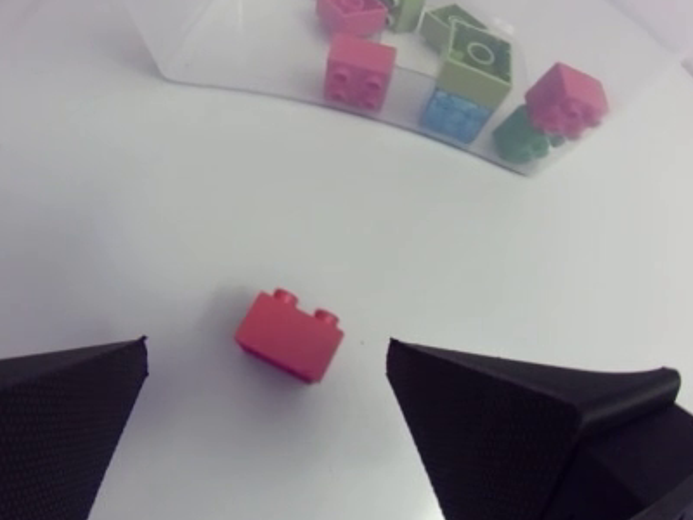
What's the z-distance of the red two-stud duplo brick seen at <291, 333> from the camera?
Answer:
Close to 125 millimetres.
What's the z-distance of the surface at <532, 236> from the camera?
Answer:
Close to 191 millimetres.
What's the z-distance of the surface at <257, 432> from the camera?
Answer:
Close to 140 millimetres.
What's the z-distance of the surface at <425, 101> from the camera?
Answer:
Close to 176 millimetres.
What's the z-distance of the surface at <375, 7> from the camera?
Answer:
Close to 132 millimetres.
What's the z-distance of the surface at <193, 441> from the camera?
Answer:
Close to 135 millimetres.
